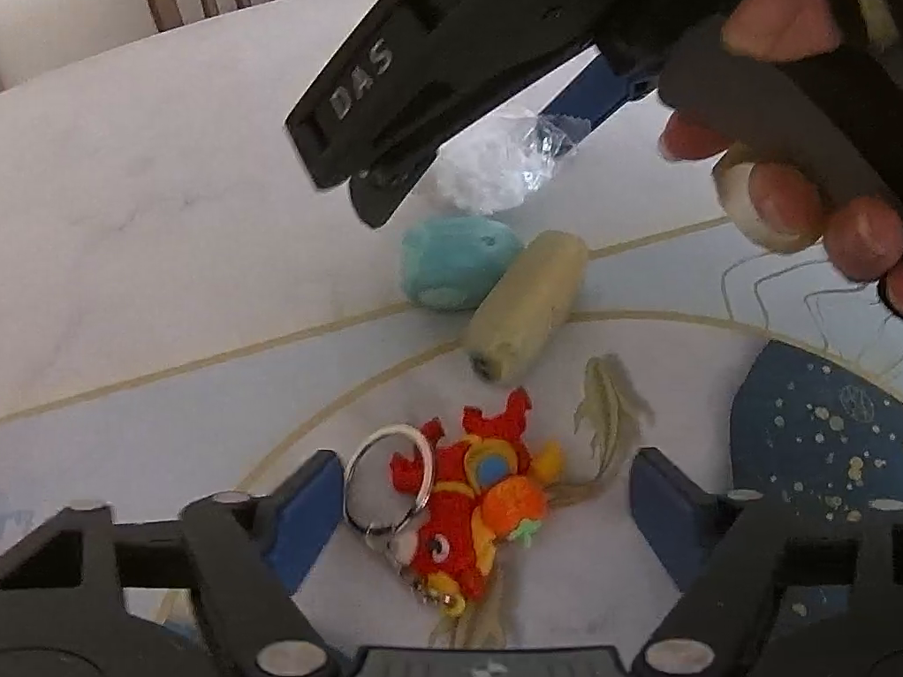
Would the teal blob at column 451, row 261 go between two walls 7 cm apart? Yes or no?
Yes.
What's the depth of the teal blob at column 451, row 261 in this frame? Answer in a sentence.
The teal blob at column 451, row 261 sits about 19.5 cm away.
